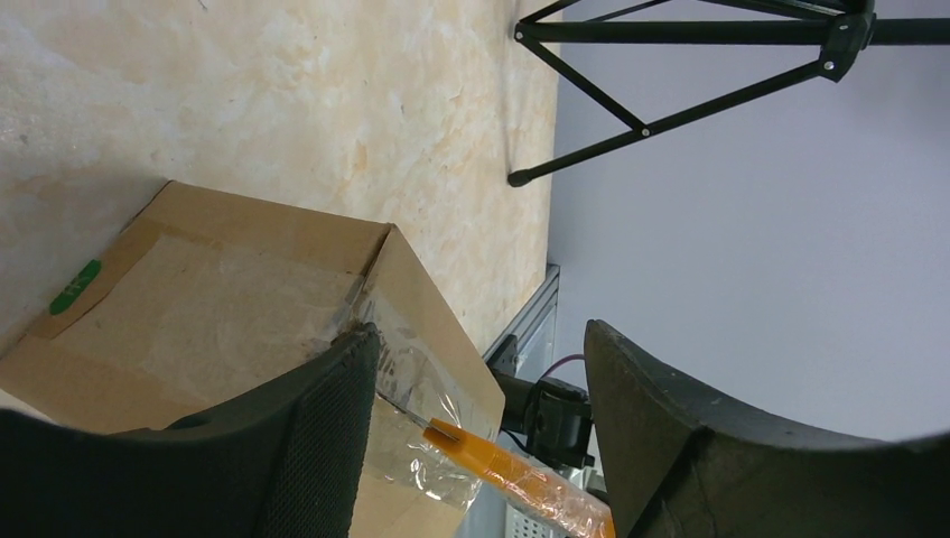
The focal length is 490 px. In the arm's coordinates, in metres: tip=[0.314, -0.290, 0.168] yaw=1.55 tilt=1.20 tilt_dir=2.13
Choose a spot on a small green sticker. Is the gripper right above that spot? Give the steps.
Small green sticker: at (77, 286)
Where the gripper would land: (391, 312)
Error right in the image ≈ -0.034 m
Error up in the image ≈ 0.001 m
Image right, in the arm's axes = (cos(yaw), sin(yaw)) = (cos(1.55), sin(1.55)) = (0.021, 1.000)
Image up, in the arm's axes = (-sin(yaw), cos(yaw)) = (-1.000, 0.021)
Move = error right * image right + error up * image up = -0.034 * (0.021, 1.000) + 0.001 * (-1.000, 0.021) = (-0.002, -0.034) m
Goal = tip + move = (0.314, -0.290) + (-0.002, -0.034) = (0.312, -0.324) m
Length of the move = sqrt((-0.002)^2 + (-0.034)^2) = 0.034 m
Lined up (within 0.02 m)? 0.034 >= 0.02, so no
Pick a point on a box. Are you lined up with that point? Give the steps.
Box: at (232, 279)
Where the gripper would land: (391, 312)
Error right in the image ≈ -0.018 m
Error up in the image ≈ 0.010 m
Image right, in the arm's axes = (cos(yaw), sin(yaw)) = (cos(1.55), sin(1.55)) = (0.021, 1.000)
Image up, in the arm's axes = (-sin(yaw), cos(yaw)) = (-1.000, 0.021)
Move = error right * image right + error up * image up = -0.018 * (0.021, 1.000) + 0.010 * (-1.000, 0.021) = (-0.010, -0.018) m
Goal = tip + move = (0.314, -0.290) + (-0.010, -0.018) = (0.304, -0.308) m
Length of the move = sqrt((-0.010)^2 + (-0.018)^2) = 0.021 m
Lined up (within 0.02 m)? 0.021 >= 0.02, so no
